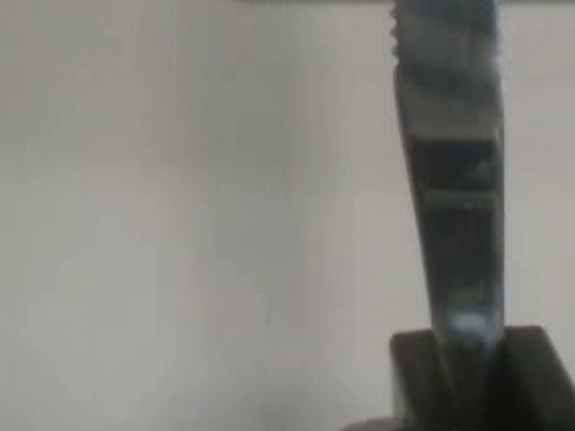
Straight-line distance, the serrated knife at x=444, y=75 to the surface at x=75, y=233: 6.3 inches.
The estimated distance from the surface at x=27, y=381 to the surface at x=484, y=312 is 6.4 inches.
Relative to the camera, the serrated knife at x=444, y=75 sits at a depth of 6.7 inches.
From the lens, the surface at x=27, y=381 is about 12.2 inches away.
